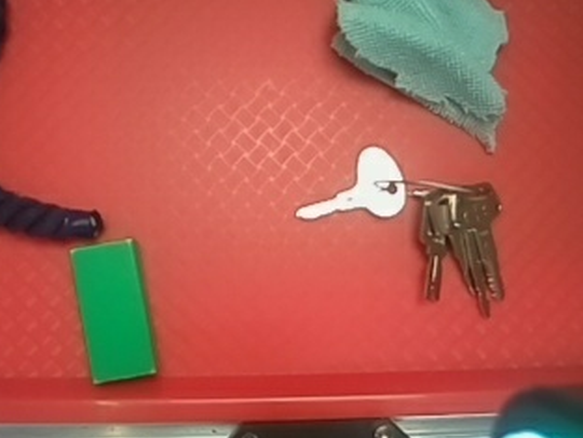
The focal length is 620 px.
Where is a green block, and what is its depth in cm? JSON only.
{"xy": [110, 291], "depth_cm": 28.1}
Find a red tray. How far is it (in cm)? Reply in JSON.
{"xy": [170, 90], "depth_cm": 29.6}
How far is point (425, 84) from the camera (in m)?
0.29
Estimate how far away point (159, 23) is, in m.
0.30
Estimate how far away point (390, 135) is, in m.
0.29
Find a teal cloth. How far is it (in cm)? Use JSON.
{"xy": [418, 28], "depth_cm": 28.5}
